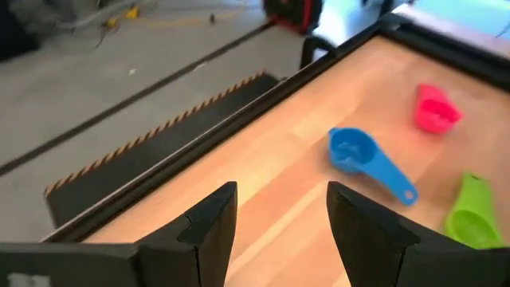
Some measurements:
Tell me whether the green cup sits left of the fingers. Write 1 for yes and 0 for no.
0
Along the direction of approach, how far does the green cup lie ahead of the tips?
About 16.2 cm.
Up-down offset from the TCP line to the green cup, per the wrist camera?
Down by 14.5 cm.
